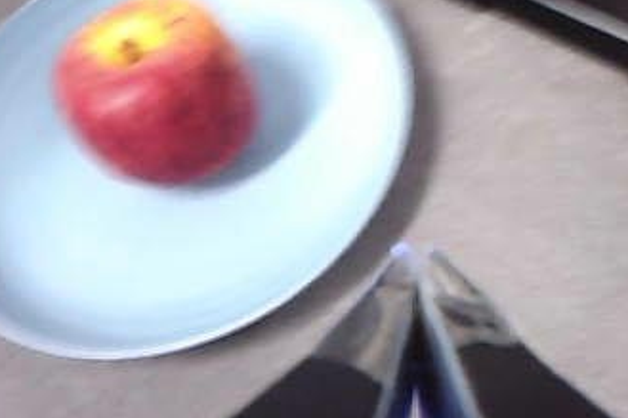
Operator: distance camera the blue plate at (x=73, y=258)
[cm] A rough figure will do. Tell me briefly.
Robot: Measured from the camera, the blue plate at (x=73, y=258) is 34 centimetres away.
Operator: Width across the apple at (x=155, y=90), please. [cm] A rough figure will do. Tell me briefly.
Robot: The true width of the apple at (x=155, y=90) is 6 centimetres.
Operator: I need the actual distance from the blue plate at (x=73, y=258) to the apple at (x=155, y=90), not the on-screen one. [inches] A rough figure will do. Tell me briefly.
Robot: distance from the blue plate at (x=73, y=258) to the apple at (x=155, y=90) is roughly 3 inches
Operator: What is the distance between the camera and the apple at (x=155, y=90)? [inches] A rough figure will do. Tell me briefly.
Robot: The apple at (x=155, y=90) lies at roughly 12 inches from the camera.
